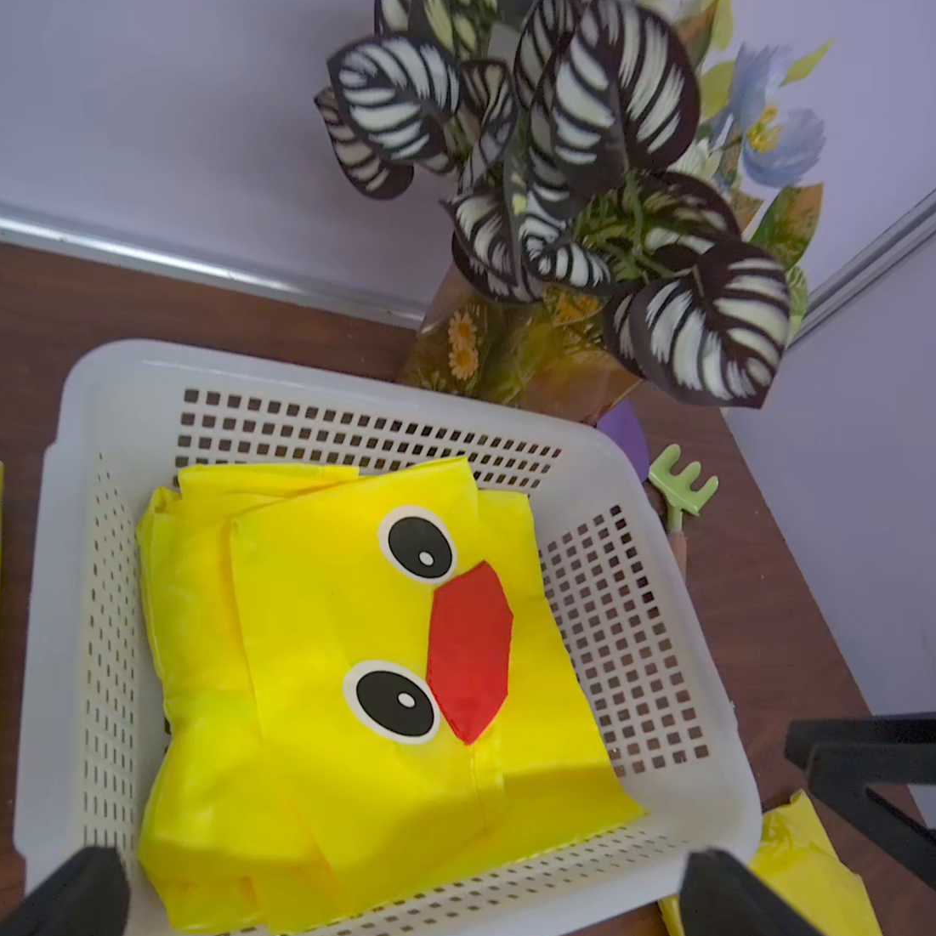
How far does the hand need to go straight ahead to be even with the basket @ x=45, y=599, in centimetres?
11.3 cm
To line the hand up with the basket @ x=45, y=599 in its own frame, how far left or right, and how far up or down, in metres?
Left 0.131 m, down 0.025 m
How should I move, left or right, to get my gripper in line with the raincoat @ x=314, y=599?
Left
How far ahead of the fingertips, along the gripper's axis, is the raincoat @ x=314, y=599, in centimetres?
20.9 cm
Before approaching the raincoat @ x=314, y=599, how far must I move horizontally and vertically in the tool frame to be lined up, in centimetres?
Left 5.3 cm, down 8.9 cm
